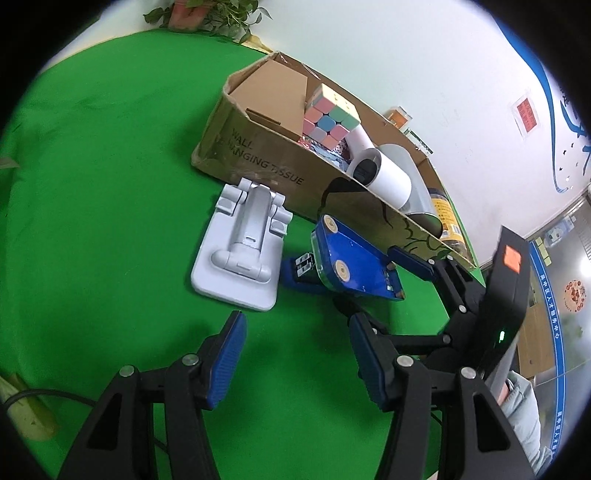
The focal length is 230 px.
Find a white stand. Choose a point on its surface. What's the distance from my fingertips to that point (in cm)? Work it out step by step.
Where the fingertips would meet: pixel (295, 312), depth ≈ 13.1 cm
White stand: pixel (240, 251), depth ≈ 15.4 cm
Forward = object depth - fingertip depth = 15.4 - 13.1 = 2.3 cm
Right of the fingertips ≈ -3.8 cm
Down from the fingertips ≈ -3.6 cm
Distance = √(forward² + right² + down²) = √(2.3² + (-3.8)² + (-3.6)²) = 5.7 cm
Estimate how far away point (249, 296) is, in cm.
15.4
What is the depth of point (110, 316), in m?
0.107
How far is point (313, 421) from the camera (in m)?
0.143
